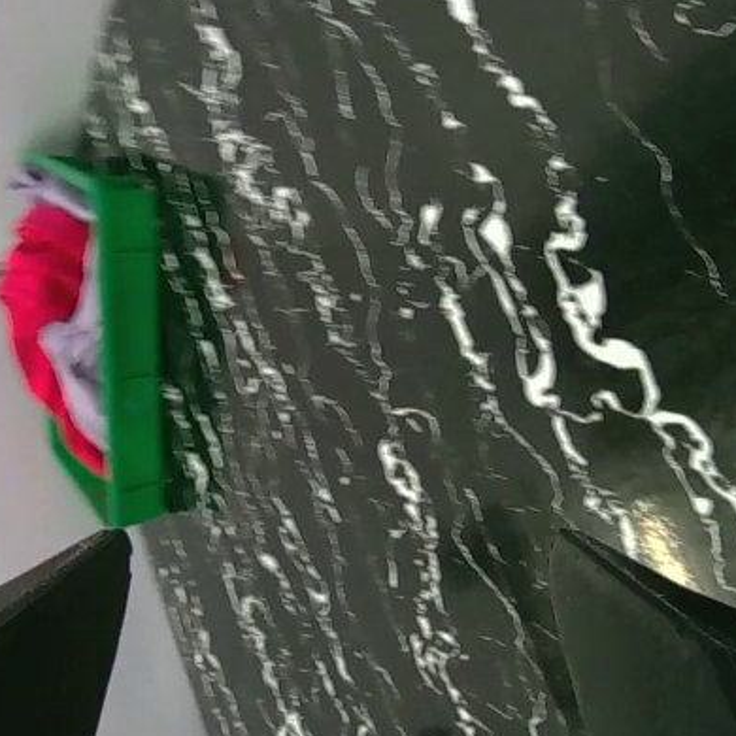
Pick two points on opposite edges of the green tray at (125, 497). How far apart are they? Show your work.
True size ≈ 35.5 cm
Edge pixels: (89, 166), (123, 525)
Size in the image = sqrt((123 - 89)^2 + (525 - 166)^2) = 361 px
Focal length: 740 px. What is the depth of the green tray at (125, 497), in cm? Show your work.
Depth = focal length * true size / size in the image = 740 * 35.5 / 361 = 72.8 cm
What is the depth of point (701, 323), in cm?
27.9
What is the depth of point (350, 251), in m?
0.450
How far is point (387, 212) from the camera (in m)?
0.415
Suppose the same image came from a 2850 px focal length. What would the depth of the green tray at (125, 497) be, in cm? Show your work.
Depth = focal length * true size / size in the image = 2850 * 35.5 / 361 = 280.3 cm
